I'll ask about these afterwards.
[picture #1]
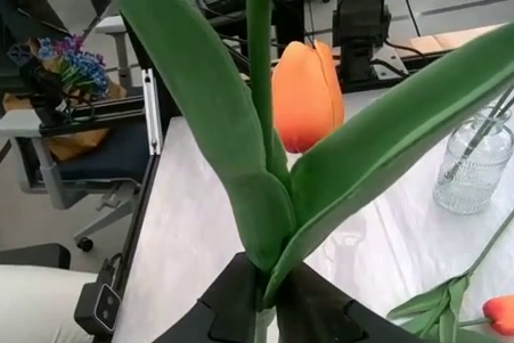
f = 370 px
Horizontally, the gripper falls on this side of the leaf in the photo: right
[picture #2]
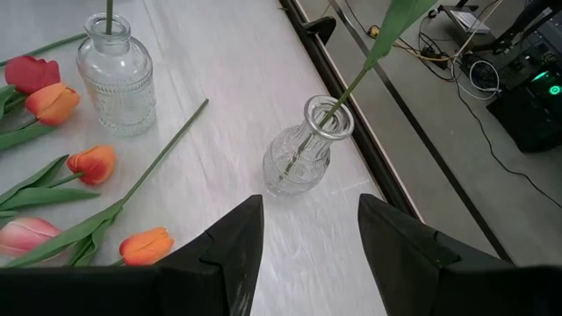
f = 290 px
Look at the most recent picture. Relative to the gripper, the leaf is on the left.
